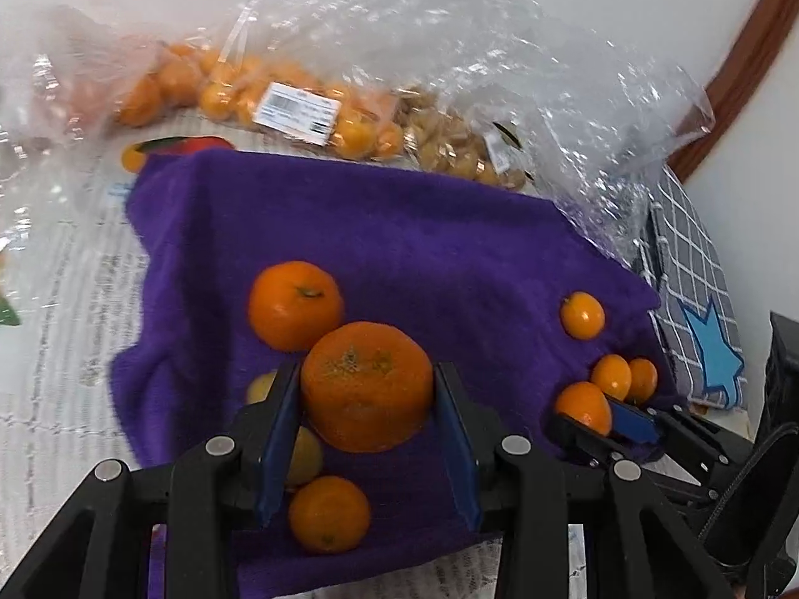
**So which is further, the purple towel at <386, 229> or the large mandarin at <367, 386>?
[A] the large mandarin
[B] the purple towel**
B

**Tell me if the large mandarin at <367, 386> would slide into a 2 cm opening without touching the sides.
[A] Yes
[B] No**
B

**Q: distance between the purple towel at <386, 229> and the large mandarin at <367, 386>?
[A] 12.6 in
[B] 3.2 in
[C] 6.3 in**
C

